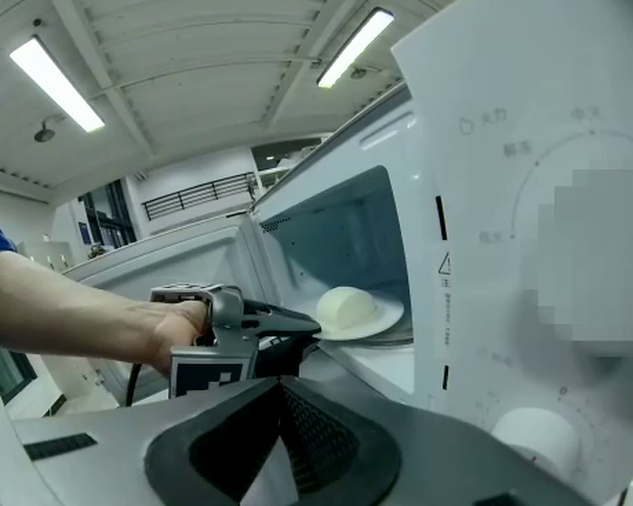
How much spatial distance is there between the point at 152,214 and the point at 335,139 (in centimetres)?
562.0

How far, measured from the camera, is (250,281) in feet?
1.171

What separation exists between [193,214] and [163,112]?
280.7 cm

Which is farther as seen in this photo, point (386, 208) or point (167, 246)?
point (386, 208)

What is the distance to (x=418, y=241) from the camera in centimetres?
11.6

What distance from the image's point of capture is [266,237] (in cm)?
36.6

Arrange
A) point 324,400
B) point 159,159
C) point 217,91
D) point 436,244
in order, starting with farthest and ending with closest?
point 159,159 > point 217,91 > point 436,244 > point 324,400

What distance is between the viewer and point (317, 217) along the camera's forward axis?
42.8 centimetres

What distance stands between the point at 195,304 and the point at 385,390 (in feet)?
0.656

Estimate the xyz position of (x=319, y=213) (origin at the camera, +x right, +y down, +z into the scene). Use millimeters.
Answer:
(6, -82, 426)

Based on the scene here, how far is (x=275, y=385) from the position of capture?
8.8 centimetres

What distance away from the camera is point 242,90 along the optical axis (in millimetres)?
2215

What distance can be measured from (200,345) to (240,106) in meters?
3.381

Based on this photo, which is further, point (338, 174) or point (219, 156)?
point (219, 156)

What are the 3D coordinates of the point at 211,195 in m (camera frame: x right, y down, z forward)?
(-2.391, -1.405, 4.409)

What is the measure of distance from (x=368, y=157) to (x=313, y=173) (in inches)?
2.51

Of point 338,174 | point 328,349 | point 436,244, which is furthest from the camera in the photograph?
point 328,349

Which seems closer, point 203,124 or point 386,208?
point 386,208

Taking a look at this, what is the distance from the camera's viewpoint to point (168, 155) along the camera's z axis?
250.8 cm

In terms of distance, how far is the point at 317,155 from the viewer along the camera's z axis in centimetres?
16.4

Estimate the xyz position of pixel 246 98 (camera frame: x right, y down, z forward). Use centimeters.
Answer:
(-86.5, -212.5, 240.9)

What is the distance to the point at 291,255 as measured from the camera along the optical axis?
1.318 ft

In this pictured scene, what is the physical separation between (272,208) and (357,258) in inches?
10.66
